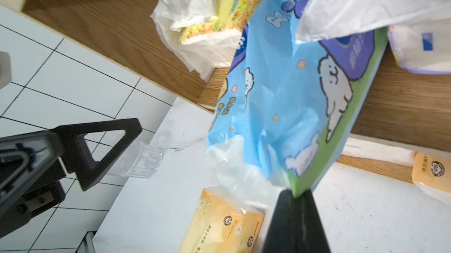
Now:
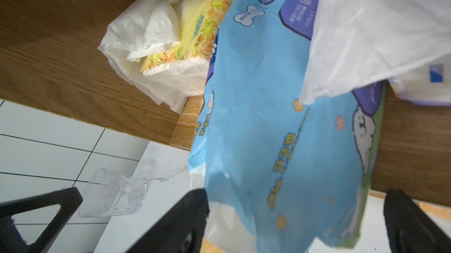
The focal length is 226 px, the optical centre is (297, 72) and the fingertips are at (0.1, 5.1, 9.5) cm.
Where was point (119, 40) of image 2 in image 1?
[168, 10]
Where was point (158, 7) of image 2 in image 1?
out of view
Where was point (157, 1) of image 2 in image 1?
out of view
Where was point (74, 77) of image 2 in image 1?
[131, 34]
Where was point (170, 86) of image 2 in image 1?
[202, 56]
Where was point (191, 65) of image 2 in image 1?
[226, 36]
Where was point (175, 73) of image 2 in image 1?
[210, 43]
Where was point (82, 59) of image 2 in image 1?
[137, 20]
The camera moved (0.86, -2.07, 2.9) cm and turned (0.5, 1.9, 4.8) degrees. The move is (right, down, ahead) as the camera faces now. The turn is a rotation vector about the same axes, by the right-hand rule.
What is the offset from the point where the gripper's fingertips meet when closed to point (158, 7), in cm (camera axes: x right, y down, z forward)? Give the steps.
Match in image 1: out of view, so can't triangulate
Depth ≈ 17.2 cm
Right of the camera ≈ -10.6 cm
Down from the camera ≈ -4.7 cm
Offset = (right, down, depth) − fingertips = (-10.6, -4.7, 17.2) − (0.1, 5.1, 9.5) = (-10.7, -9.8, 7.7) cm
Between the fingers? no
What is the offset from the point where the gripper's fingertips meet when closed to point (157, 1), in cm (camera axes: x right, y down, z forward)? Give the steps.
Match in image 1: out of view, so can't triangulate
Depth ≈ 17.5 cm
Right of the camera ≈ -10.9 cm
Down from the camera ≈ -5.2 cm
Offset = (right, down, depth) − fingertips = (-10.9, -5.2, 17.5) − (0.1, 5.1, 9.5) = (-11.0, -10.3, 8.0) cm
Between the fingers? no
